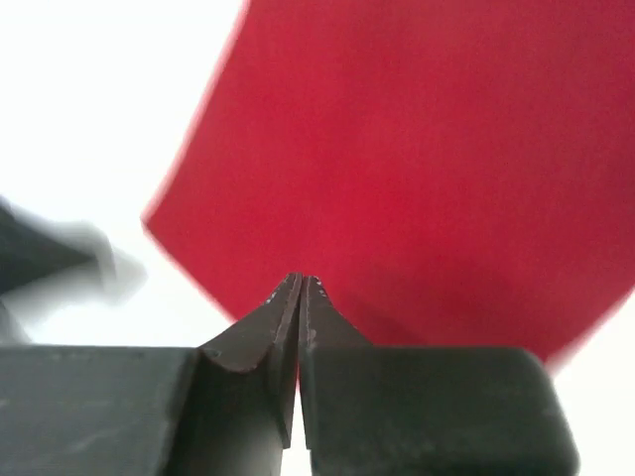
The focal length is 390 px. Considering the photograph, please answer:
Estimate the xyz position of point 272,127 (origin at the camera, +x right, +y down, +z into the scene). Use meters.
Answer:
(-0.028, -0.072, 0.241)

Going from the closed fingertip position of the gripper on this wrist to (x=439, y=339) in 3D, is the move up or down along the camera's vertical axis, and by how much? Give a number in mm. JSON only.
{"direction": "down", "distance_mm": 32}

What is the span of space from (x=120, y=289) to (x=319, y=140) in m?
0.220

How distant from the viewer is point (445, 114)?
0.624ft

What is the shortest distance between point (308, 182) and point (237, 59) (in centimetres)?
10.1

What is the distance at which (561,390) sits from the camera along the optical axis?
0.175m

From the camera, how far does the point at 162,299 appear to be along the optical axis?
302 millimetres

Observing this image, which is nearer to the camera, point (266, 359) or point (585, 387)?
point (266, 359)

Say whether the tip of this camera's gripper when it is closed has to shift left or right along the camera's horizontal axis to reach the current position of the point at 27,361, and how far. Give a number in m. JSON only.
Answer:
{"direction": "left", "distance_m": 0.019}

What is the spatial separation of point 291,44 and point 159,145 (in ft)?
0.433

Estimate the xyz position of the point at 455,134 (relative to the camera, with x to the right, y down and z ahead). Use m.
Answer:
(0.067, -0.053, 0.188)

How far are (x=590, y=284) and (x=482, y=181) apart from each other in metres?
0.064

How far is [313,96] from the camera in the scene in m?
0.226

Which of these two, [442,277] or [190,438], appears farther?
[442,277]

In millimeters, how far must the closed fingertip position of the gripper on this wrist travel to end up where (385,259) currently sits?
74

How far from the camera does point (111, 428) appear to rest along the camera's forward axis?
0.030m

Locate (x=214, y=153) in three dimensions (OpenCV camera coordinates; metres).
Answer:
(-0.070, -0.062, 0.265)

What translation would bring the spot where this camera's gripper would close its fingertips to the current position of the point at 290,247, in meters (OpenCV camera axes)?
(-0.011, -0.014, 0.089)

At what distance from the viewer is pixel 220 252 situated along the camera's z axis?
0.874ft

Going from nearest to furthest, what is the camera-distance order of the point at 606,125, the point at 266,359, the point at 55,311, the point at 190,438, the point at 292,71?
the point at 190,438 < the point at 266,359 < the point at 606,125 < the point at 292,71 < the point at 55,311

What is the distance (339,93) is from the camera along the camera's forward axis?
21.8 cm

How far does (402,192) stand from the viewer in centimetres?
20.3

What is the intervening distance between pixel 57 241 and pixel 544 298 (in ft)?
1.023

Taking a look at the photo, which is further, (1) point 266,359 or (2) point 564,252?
(2) point 564,252

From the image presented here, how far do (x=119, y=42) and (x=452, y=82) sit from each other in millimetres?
278

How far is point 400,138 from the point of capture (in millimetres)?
202

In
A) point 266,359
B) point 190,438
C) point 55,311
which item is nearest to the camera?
point 190,438
